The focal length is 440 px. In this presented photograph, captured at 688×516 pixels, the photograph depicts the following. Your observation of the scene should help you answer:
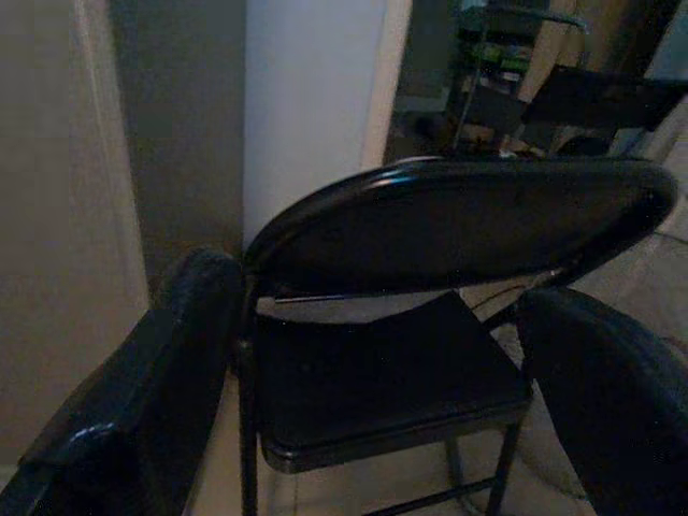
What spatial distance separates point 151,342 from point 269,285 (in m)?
0.310

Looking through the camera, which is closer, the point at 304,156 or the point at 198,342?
the point at 198,342

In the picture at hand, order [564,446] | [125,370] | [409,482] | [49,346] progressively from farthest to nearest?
[409,482] → [49,346] → [564,446] → [125,370]

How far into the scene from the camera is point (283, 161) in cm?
98.9

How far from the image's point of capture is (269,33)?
2.770ft

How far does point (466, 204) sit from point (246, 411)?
35.0 centimetres

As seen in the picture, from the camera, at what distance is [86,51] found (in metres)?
0.326

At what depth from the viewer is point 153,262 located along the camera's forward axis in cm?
45.2

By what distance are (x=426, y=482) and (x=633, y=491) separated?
34.43 inches

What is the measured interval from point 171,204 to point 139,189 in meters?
0.079

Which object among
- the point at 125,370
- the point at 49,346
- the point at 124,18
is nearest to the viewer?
the point at 125,370

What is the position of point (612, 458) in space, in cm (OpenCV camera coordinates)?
(4.4, 3.2, 7.2)

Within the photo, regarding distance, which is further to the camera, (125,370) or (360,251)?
(360,251)

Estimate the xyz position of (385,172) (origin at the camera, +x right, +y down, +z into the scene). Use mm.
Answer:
(26, -58, 285)

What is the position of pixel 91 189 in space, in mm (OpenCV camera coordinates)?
(-226, -64, 388)

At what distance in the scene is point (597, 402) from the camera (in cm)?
7.6

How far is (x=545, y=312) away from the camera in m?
0.094

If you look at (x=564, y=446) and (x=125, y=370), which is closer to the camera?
(x=125, y=370)

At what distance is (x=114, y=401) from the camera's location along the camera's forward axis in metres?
0.059

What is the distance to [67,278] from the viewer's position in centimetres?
43.7

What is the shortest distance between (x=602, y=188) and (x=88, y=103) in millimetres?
420

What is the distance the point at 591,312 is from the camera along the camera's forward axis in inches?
3.19

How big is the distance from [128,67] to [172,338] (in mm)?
356
